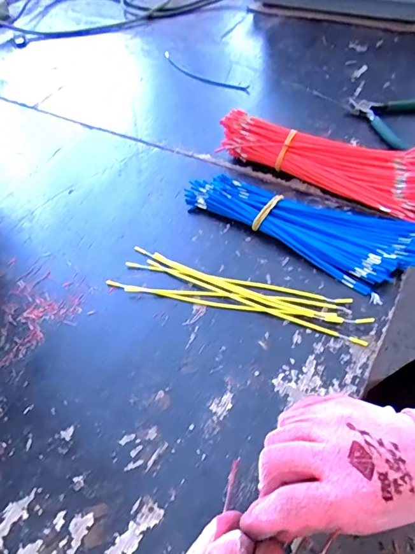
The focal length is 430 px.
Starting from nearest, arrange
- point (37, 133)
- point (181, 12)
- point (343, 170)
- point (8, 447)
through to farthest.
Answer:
point (8, 447) < point (343, 170) < point (37, 133) < point (181, 12)

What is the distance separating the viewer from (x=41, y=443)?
1.154 feet

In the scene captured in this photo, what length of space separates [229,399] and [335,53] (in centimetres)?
60.4

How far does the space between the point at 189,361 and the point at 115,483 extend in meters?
0.114

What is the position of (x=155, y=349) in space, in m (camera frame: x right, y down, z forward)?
(-0.048, 0.067, 0.395)

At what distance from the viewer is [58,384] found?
1.258ft

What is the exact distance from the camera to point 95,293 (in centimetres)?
44.0

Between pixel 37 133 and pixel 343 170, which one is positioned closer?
pixel 343 170

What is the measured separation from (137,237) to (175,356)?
0.524 ft

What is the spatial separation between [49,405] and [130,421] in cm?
7.5

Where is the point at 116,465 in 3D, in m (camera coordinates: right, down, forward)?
(-0.070, 0.146, 0.333)

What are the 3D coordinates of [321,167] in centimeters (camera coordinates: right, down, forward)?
(13.0, -12.5, 49.0)

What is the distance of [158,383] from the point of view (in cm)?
37.3

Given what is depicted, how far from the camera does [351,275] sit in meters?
0.414

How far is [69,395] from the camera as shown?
0.376 metres

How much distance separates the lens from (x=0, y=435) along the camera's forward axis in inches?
14.16

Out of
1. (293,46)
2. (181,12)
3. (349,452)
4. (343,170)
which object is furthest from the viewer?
(181,12)

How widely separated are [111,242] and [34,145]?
9.21 inches

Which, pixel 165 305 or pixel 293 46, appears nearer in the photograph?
pixel 165 305

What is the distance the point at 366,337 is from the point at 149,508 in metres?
0.225

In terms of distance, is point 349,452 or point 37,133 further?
point 37,133

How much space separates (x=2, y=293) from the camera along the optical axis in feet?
1.496

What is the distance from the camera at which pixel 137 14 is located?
2.857ft
